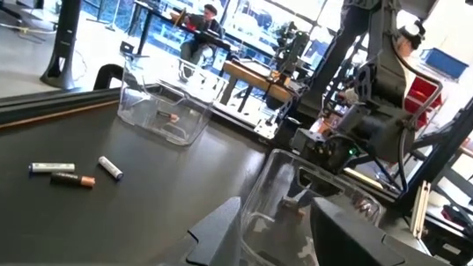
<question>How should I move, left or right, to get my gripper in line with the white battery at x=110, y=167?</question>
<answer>To bring the tool in line with the white battery at x=110, y=167, nudge it left.</answer>
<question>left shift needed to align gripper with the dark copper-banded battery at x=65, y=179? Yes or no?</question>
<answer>yes</answer>
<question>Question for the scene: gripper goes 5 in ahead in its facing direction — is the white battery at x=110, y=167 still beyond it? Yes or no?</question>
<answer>yes</answer>
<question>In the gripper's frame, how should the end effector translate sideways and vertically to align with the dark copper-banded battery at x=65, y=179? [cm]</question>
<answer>Aligning the claw with the dark copper-banded battery at x=65, y=179 in the gripper frame takes 21.8 cm left and 7.3 cm down.</answer>
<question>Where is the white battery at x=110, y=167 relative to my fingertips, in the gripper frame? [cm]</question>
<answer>The fingertips will meet the white battery at x=110, y=167 after a gripper-frame move of 18.9 cm left, 7.7 cm down and 24.1 cm forward.</answer>
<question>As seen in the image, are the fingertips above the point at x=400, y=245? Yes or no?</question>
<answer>Yes.</answer>
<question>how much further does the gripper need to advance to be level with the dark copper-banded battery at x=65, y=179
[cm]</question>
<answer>To be level with the dark copper-banded battery at x=65, y=179, the gripper must still advance 19.4 cm.</answer>
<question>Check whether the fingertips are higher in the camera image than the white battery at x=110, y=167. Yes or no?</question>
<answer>No.</answer>
